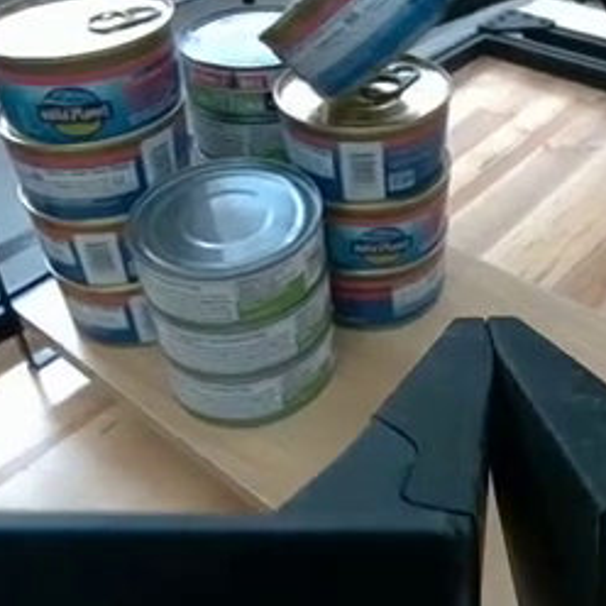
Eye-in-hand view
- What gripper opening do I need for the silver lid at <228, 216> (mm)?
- 82 mm
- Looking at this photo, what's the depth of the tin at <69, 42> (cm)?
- 33.4 cm
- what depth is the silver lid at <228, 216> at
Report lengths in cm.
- 34.8 cm
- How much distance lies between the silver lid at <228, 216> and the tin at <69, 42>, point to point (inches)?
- 3.9 in
